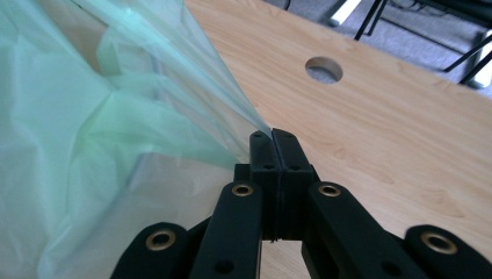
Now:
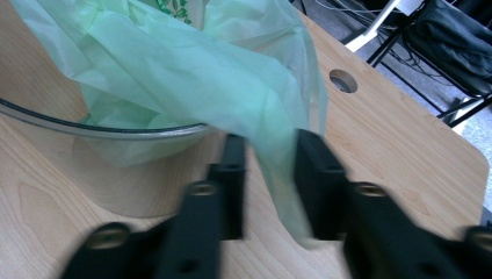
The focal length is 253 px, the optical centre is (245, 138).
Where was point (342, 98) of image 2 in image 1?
[326, 92]
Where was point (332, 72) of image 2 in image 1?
[309, 62]
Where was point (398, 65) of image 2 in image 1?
[402, 15]
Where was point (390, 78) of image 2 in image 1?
[395, 32]
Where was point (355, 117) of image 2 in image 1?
[345, 112]
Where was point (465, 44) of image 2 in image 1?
out of view
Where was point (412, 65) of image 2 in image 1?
[418, 10]
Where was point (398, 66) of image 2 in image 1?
[402, 16]
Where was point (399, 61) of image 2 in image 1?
[402, 9]
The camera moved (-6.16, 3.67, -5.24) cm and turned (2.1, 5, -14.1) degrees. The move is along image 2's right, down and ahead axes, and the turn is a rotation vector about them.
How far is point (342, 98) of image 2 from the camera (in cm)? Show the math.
In image 1: (326, 92)
Lens distortion: small
Corrected for the turn = (326, 92) rotated by (-2.1, -5, 14.1) degrees = (309, 120)
Shift in x = 309 - 342 = -33 px
Pixels from centre = 309 - 245 = 64 px
Depth = (focal length · move right - pixels from centre · move ahead) / shift = (253 · (-6.16) - 64 · (-5.24)) / (-33) = (-1558.48 - (-335.36)) / (-33) = -1223.12 / (-33) = 37.1 cm
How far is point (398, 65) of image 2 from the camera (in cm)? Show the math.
In image 1: (402, 15)
Lens distortion: small
Corrected for the turn = (402, 15) rotated by (-2.1, -5, 14.1) degrees = (393, 68)
Shift in x = 393 - 398 = -5 px, too small to triangulate
Estimated depth ≈ 162.8 cm
